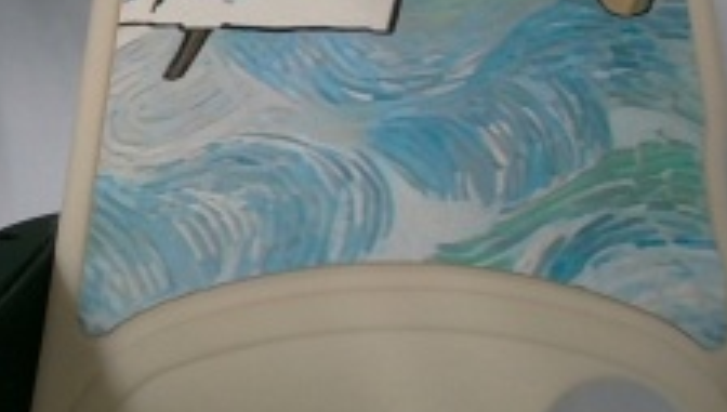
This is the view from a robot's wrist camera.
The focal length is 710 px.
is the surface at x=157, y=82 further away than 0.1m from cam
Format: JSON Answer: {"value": false}
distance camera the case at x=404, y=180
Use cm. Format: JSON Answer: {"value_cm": 7.2}
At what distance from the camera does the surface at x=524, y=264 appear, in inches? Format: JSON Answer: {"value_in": 2.8}
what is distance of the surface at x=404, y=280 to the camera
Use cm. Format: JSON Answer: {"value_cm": 6.9}
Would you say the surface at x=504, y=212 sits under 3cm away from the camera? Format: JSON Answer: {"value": false}
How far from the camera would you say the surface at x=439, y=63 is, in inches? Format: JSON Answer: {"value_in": 3.0}
